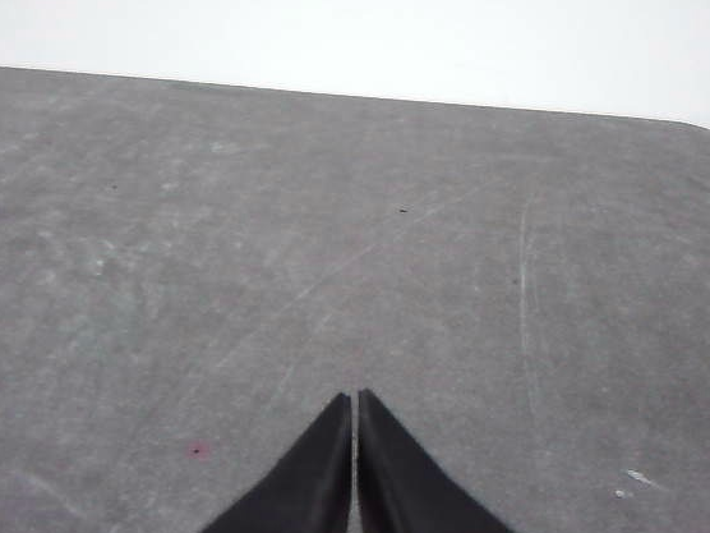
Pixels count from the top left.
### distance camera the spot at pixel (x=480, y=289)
~36.8 cm.

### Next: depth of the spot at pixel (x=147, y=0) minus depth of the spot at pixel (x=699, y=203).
~15.0 cm.

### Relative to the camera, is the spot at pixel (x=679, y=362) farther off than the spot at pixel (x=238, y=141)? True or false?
False.

